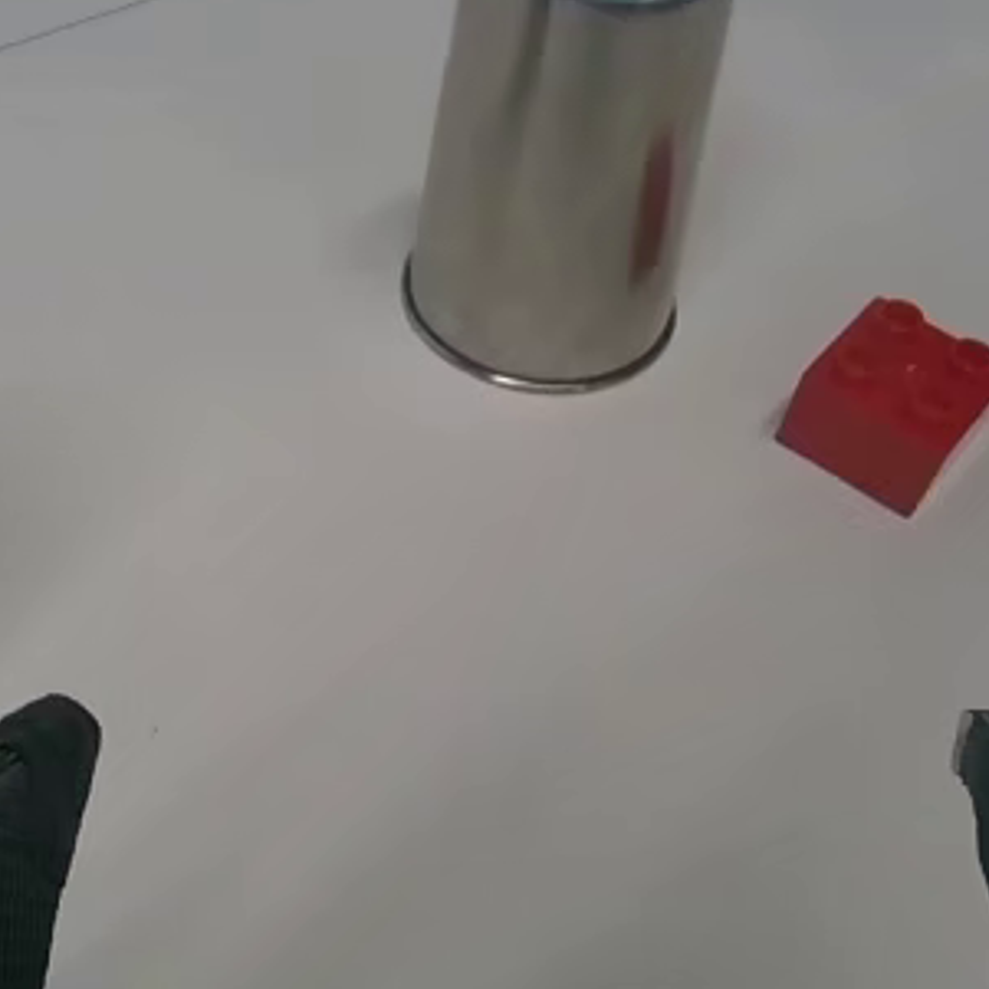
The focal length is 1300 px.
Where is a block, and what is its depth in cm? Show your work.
Pixel: (898, 395)
Endpoints: (842, 482), (936, 328)
Apparent span = √((936 − 842)² + (482 − 328)²) = 180 px
Real span ≈ 3.7 cm
Depth = focal length × real span / apparent span = 1300 × 3.7 / 180 = 26.7 cm
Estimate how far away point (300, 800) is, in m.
0.216
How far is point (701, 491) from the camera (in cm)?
25.9
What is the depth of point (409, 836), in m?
0.212
